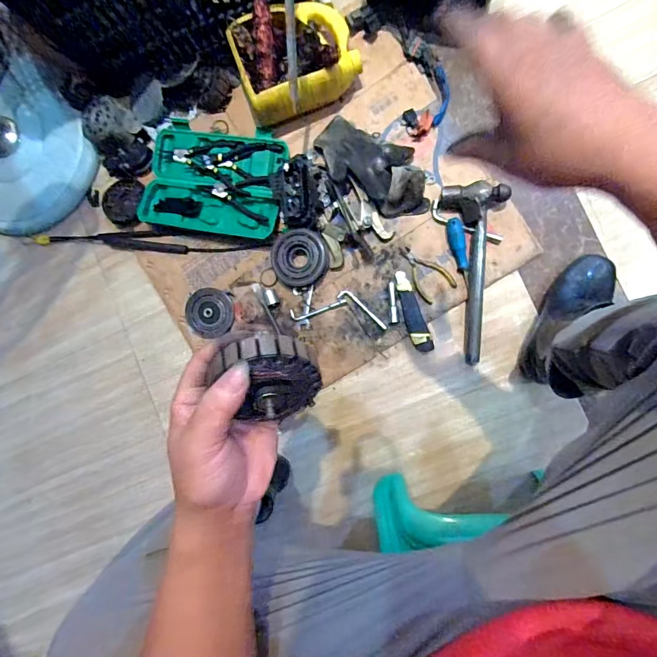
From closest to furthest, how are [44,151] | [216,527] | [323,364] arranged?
[216,527] < [323,364] < [44,151]

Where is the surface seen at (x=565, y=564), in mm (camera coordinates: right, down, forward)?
(201, 200, 329)

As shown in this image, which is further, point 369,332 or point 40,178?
point 40,178

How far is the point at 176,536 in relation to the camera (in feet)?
0.86

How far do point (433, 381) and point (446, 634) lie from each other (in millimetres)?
460

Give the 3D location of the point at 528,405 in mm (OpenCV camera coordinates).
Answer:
(377, 145, 732)

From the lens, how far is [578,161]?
227 millimetres

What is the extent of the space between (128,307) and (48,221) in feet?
0.94

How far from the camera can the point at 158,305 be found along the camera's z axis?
0.87m

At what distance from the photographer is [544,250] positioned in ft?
2.39

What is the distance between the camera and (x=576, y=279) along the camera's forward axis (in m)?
0.68

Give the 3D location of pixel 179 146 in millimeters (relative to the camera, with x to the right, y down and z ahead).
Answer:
(-318, -389, 826)

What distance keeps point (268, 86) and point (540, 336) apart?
2.184ft

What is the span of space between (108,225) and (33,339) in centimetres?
32.5

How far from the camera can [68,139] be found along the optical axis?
2.850ft

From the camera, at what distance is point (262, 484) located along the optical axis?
0.929 feet

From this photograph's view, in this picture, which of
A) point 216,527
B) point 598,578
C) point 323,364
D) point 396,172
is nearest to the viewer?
point 216,527

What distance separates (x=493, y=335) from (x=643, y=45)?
0.60 m

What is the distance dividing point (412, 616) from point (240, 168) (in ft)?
2.60

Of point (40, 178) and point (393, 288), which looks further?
point (40, 178)

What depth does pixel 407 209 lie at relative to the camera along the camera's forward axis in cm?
75.8

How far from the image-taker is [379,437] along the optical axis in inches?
31.31

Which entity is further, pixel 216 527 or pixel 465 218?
pixel 465 218
